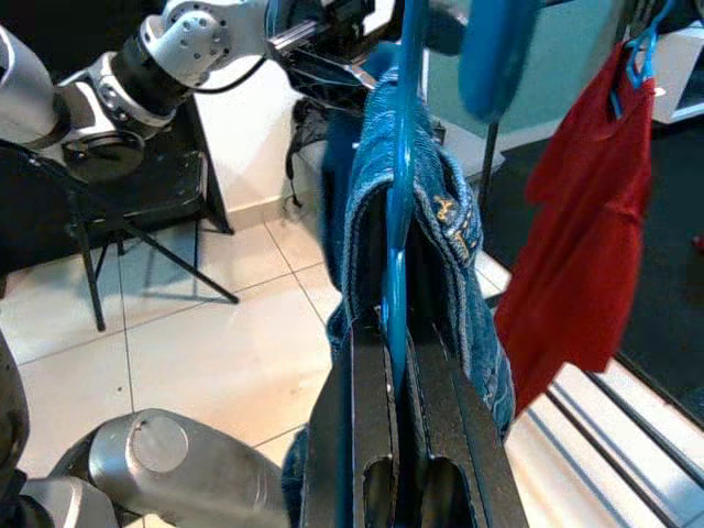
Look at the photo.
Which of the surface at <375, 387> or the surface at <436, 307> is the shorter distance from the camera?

the surface at <375, 387>

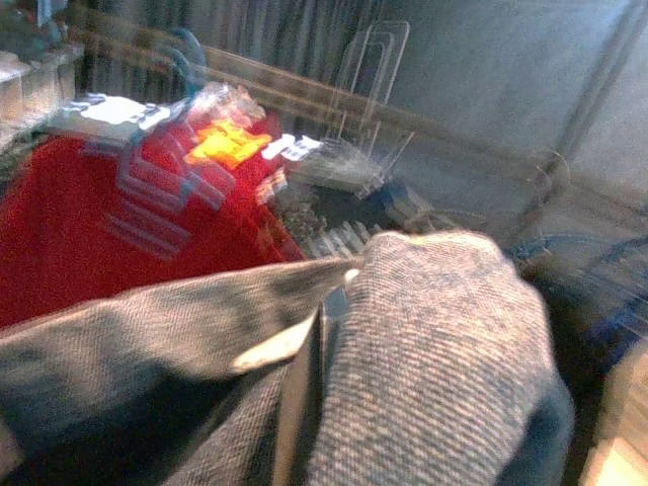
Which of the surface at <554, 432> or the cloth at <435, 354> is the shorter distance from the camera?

the cloth at <435, 354>

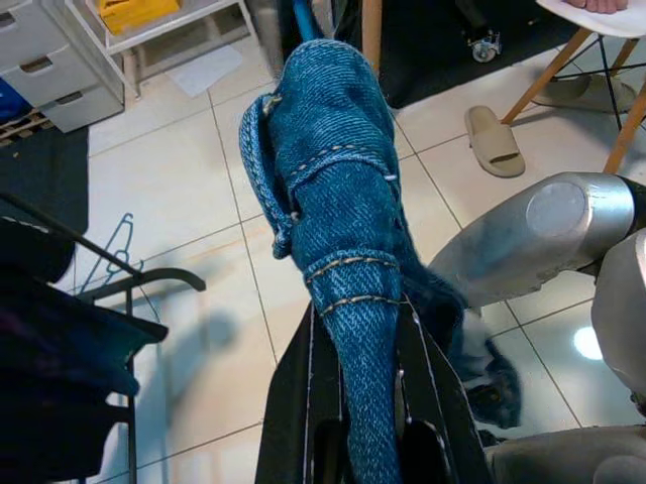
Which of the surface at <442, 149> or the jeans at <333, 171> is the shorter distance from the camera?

the jeans at <333, 171>

